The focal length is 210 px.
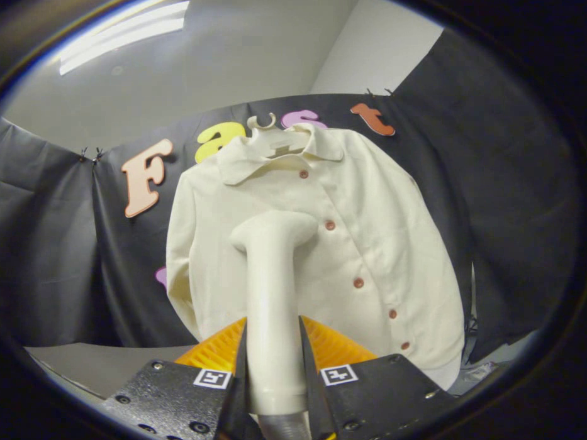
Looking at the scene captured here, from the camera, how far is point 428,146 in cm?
79.1

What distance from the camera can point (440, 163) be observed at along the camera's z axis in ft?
2.482

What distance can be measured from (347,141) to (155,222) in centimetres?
66.9

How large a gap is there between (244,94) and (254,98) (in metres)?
0.147

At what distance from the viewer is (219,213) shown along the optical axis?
28.6 centimetres

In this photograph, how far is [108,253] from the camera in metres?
0.528

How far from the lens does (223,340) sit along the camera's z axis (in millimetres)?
95

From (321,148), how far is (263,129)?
0.444 feet

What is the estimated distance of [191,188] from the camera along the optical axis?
312 mm

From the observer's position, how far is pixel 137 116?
1.382 meters

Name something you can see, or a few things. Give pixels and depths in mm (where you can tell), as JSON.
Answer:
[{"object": "pale grey tabletop", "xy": [97, 367]}, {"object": "cream long-sleeved button-front shirt", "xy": [373, 247], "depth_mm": 282}, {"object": "grey hose", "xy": [285, 429]}, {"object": "bright ceiling light strip", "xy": [122, 33]}, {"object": "cream-coloured plastic garment steamer", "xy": [272, 278]}]

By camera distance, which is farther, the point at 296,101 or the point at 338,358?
the point at 296,101

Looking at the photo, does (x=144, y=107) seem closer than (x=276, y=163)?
No

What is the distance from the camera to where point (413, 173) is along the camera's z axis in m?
0.780

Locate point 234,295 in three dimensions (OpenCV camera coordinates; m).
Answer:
(-0.073, 0.110, 0.238)

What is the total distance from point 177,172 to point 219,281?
2.096 feet

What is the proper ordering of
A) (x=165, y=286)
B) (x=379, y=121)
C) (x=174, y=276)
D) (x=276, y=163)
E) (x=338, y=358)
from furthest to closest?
1. (x=379, y=121)
2. (x=165, y=286)
3. (x=276, y=163)
4. (x=174, y=276)
5. (x=338, y=358)

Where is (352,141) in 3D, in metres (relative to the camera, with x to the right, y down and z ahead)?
(0.125, -0.189, 0.390)
